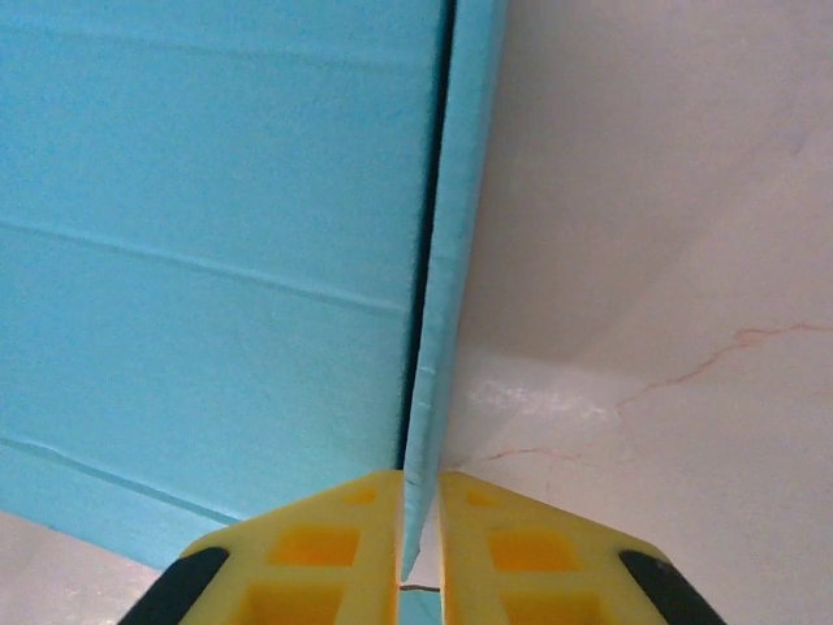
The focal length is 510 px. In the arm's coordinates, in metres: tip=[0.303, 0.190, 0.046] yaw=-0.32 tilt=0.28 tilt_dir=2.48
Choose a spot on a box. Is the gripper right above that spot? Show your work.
Box: at (241, 181)
Spot straight below the gripper: (453, 412)
Gap right in the image ≈ -0.047 m
Gap up in the image ≈ 0.052 m
Image right, in the arm's axes = (cos(yaw), sin(yaw)) = (cos(-0.32), sin(-0.32)) = (0.949, -0.315)
Image up, in the arm's axes = (-sin(yaw), cos(yaw)) = (0.315, 0.949)
Move = gap right · image right + gap up · image up = -0.047 · (0.949, -0.315) + 0.052 · (0.315, 0.949) = (-0.028, 0.064) m
Goal = tip + move = (0.303, 0.190) + (-0.028, 0.064) = (0.275, 0.254) m
Length of the move = √((-0.028)² + 0.064²) = 0.070 m
Lined up (within 0.02 m)? 0.070 ≥ 0.02, so no
